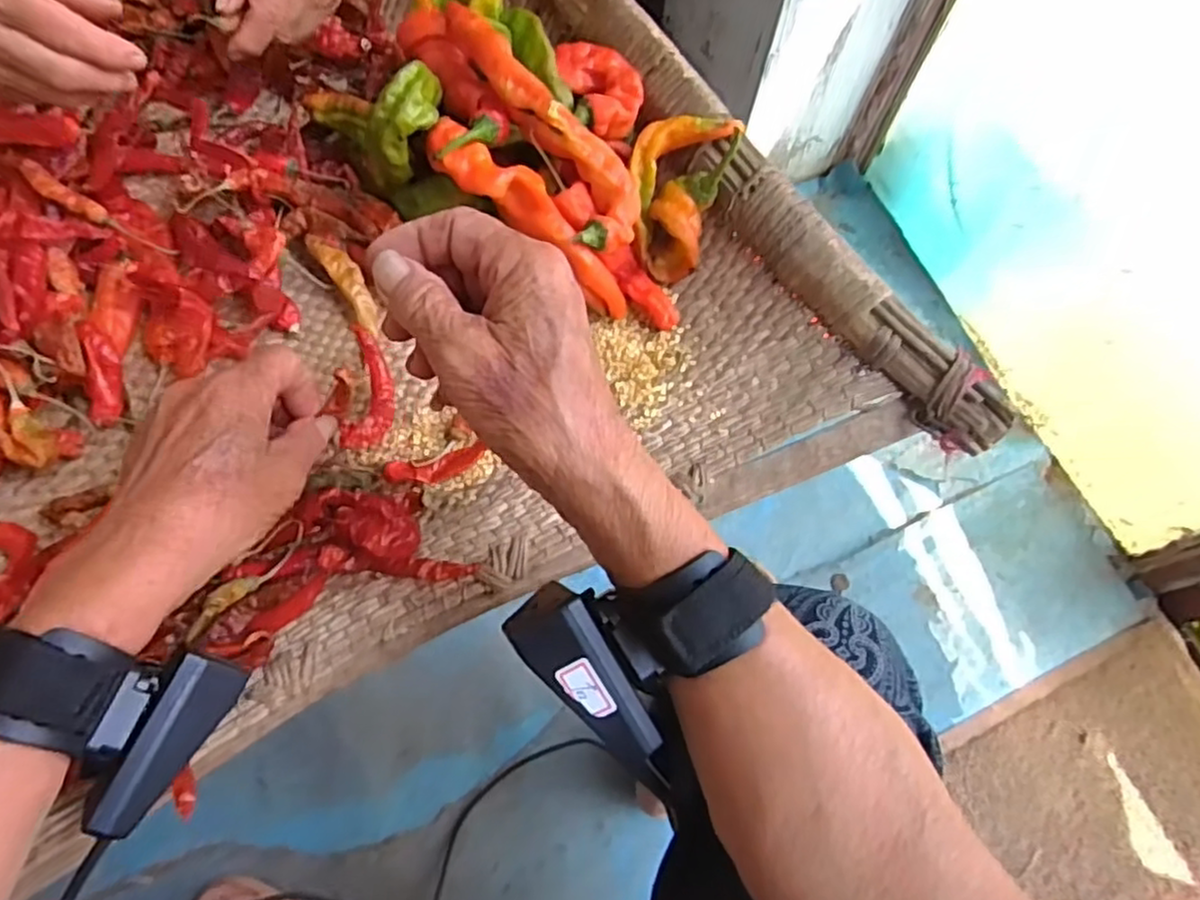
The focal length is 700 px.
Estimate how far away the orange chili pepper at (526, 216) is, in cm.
41.8
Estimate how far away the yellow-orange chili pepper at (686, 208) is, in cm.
43.7
